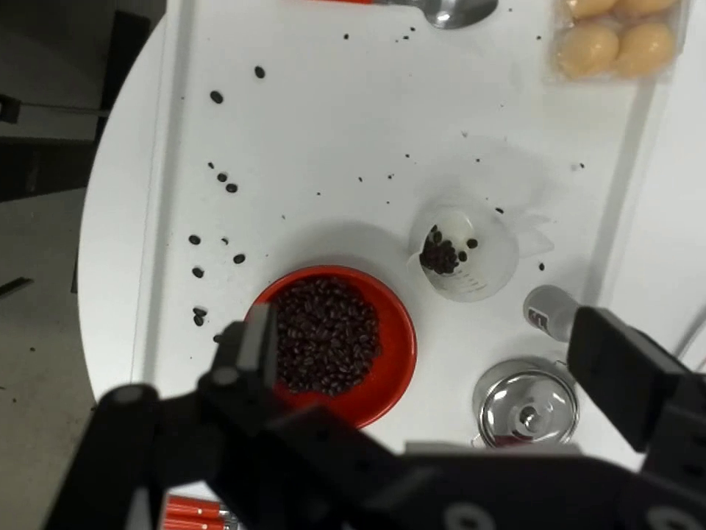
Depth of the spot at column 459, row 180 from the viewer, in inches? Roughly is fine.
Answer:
21 in
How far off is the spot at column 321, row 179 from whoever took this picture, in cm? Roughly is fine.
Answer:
52 cm
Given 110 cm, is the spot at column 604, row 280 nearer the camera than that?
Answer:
yes
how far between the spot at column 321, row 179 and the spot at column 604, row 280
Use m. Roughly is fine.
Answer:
0.30 m
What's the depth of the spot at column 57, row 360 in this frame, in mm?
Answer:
1365 mm
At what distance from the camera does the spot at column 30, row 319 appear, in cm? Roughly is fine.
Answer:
134 cm
